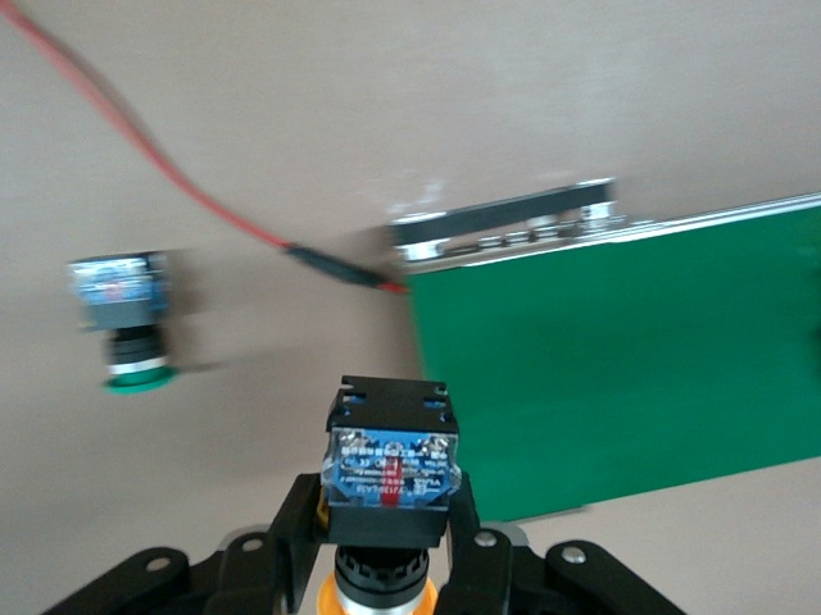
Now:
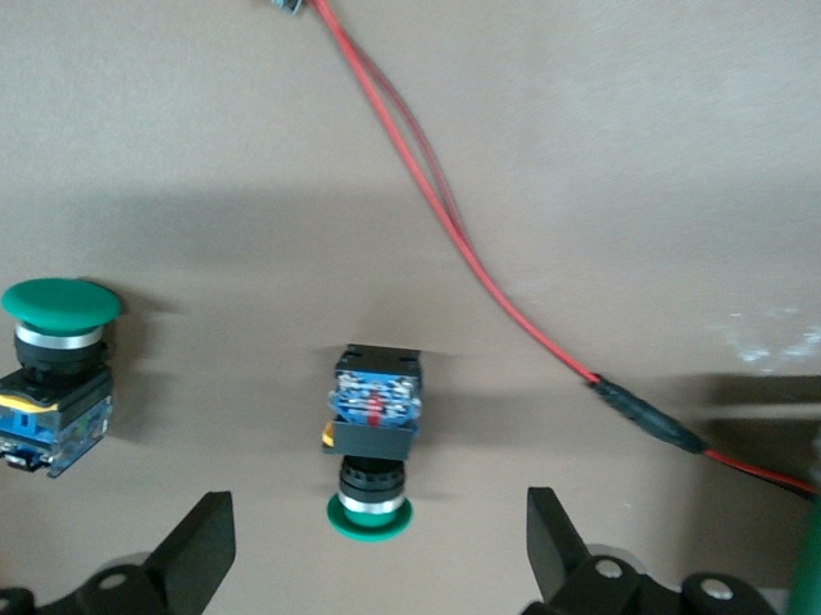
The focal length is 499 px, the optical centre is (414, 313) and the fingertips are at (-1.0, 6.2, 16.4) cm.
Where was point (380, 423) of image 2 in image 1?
[121, 298]
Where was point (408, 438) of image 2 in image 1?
[148, 306]
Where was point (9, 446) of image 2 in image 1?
out of view
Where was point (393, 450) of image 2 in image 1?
[138, 317]
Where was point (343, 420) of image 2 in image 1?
[92, 302]
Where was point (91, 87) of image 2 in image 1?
out of view
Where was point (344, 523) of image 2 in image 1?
[121, 383]
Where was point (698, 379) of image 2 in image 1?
[365, 233]
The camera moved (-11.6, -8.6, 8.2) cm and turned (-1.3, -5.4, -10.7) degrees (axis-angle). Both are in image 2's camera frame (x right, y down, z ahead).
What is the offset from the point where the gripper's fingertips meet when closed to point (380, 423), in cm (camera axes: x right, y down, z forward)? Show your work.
Same point in image 1: (121, 298)
Lens distortion: small
Without the rotation = (121, 298) rotated by (1.3, 5.4, 10.7) degrees = (189, 240)
Disparity in x = 189 - 380 = -191 px
Pixels from centre = 189 - 414 = -225 px
Depth = (focal length · move right - pixels from centre · move ahead) / disparity = (499 · (-11.6) - (-225) · 8.2) / (-191) = (-5788.4 - (-1845)) / (-191) = -3943.4 / (-191) = 20.6 cm
Right of the camera = (x - centre x) · depth / focal length = (380 - 414) · 20.6 / 499 = -1.4 cm
Down from the camera = (y - centre y) · depth / focal length = (423 - 313) · 20.6 / 499 = 4.5 cm
From the fingertips = (right, down, depth) - fingertips = (-1.4, 4.5, 20.6) - (-1.0, 6.2, 16.4) = (-0.4, -1.7, 4.2) cm
Would the fingertips close on that exact spot? no
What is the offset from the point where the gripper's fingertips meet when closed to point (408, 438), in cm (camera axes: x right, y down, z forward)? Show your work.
Same point in image 1: (148, 306)
Lens distortion: small
Without the rotation = (148, 306) rotated by (1.3, 5.4, 10.7) degrees = (212, 252)
Disparity in x = 212 - 408 = -196 px
Pixels from centre = 212 - 414 = -202 px
Depth = (focal length · move right - pixels from centre · move ahead) / disparity = (499 · (-11.6) - (-202) · 8.2) / (-196) = (-5788.4 - (-1656.4)) / (-196) = -4132 / (-196) = 21.1 cm
Right of the camera = (x - centre x) · depth / focal length = (408 - 414) · 21.1 / 499 = -0.3 cm
Down from the camera = (y - centre y) · depth / focal length = (438 - 313) · 21.1 / 499 = 5.3 cm
From the fingertips = (right, down, depth) - fingertips = (-0.3, 5.3, 21.1) - (-1.0, 6.2, 16.4) = (0.7, -0.9, 4.7) cm
Would the fingertips close on that exact spot? no
